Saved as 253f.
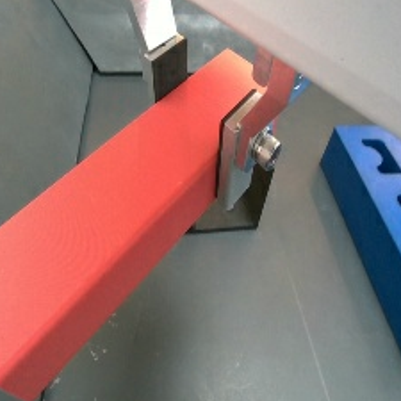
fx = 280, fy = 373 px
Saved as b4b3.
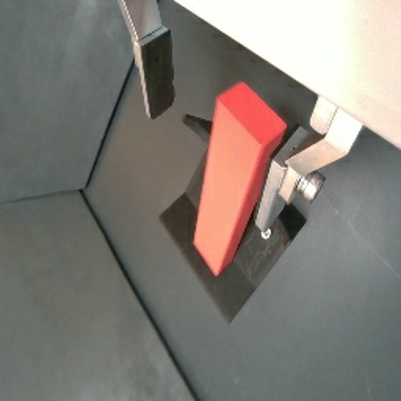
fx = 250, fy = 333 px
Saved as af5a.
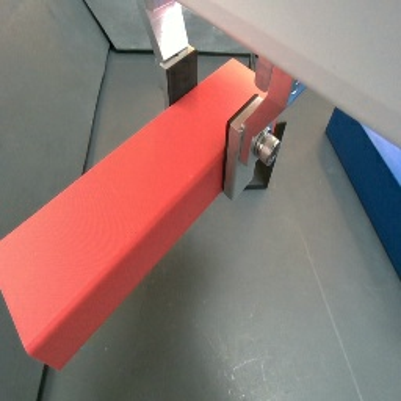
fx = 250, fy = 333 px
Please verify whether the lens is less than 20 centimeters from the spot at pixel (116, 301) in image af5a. yes
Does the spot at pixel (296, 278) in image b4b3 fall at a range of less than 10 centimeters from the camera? no
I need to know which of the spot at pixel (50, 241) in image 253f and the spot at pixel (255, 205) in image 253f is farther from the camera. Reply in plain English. Of the spot at pixel (50, 241) in image 253f and the spot at pixel (255, 205) in image 253f, the more remote from the camera is the spot at pixel (255, 205) in image 253f.
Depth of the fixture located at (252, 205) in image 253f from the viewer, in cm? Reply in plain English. The fixture located at (252, 205) in image 253f sits 34.0 centimeters from the camera.
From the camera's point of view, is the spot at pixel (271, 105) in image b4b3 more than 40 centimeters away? no
